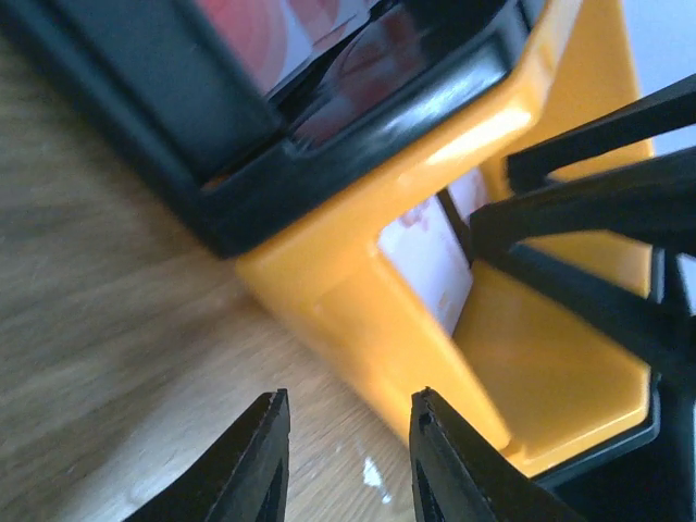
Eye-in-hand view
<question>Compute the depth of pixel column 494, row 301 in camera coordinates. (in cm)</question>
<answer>about 18.7 centimeters</answer>
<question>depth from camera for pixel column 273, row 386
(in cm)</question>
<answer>about 12.9 centimeters</answer>
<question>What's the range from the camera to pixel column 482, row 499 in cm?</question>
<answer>about 5.4 centimeters</answer>
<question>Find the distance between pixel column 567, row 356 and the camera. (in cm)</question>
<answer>about 15.3 centimeters</answer>
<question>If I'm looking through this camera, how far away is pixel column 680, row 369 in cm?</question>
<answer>about 10.2 centimeters</answer>
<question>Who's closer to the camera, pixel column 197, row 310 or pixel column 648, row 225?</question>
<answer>pixel column 648, row 225</answer>
